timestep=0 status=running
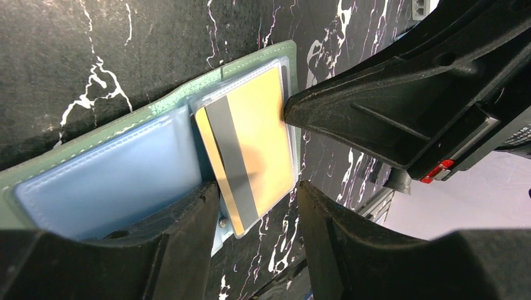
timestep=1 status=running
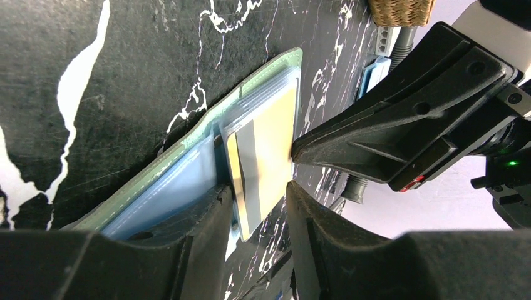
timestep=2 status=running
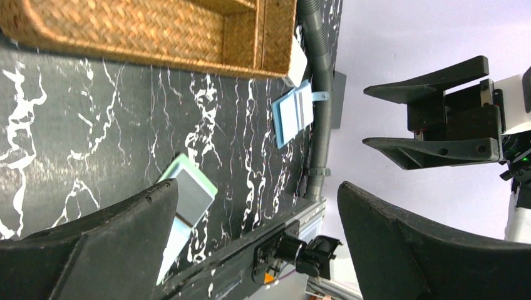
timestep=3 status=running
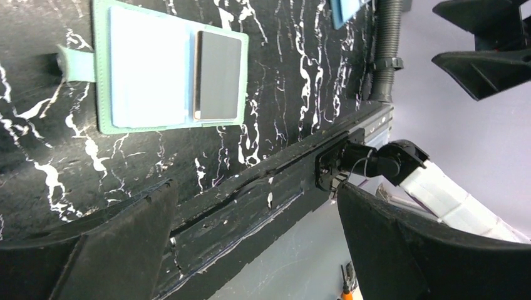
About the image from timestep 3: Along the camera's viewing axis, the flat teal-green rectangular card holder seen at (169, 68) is 9.7 inches out.
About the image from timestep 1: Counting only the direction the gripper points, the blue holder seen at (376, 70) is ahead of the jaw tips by 11.7 inches.
